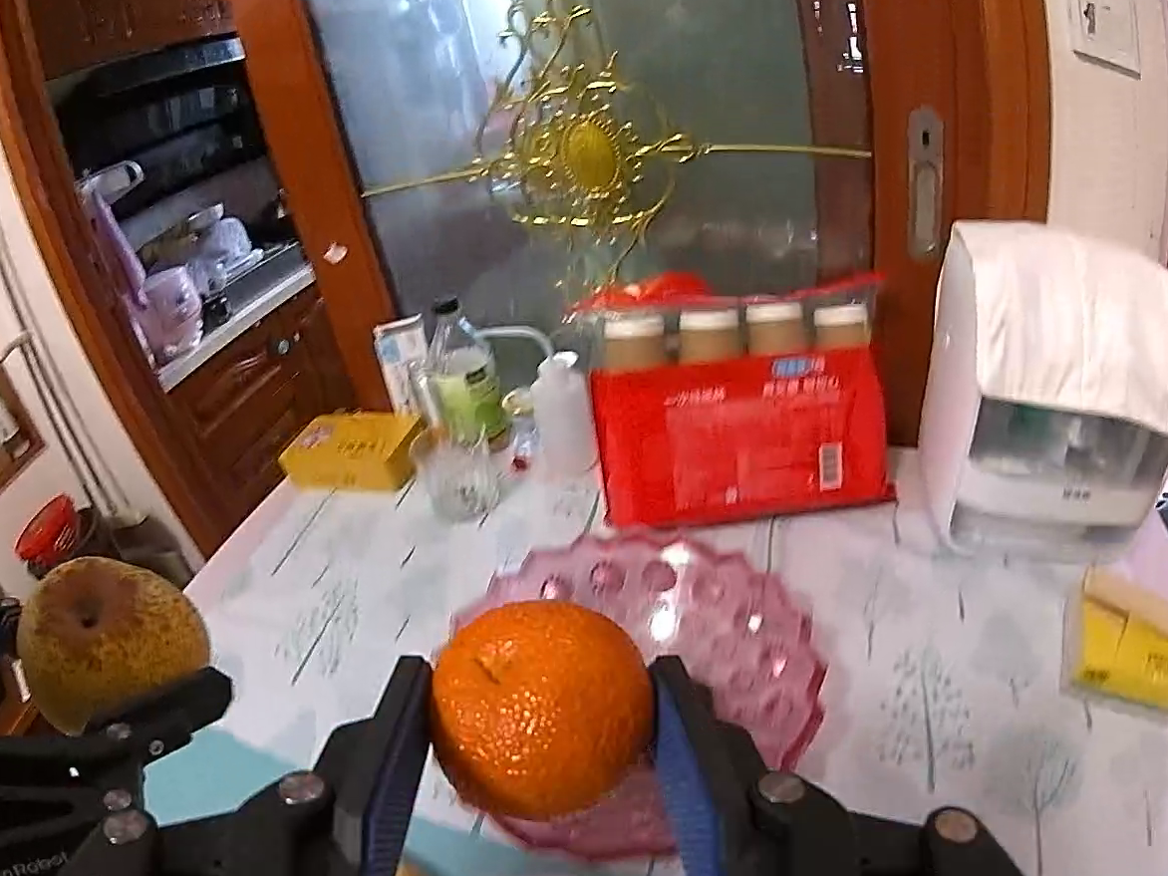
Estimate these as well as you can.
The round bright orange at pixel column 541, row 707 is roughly four centimetres across.
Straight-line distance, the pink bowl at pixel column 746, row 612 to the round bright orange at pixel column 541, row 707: thirty-nine centimetres.
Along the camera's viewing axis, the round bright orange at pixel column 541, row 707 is ten centimetres out.
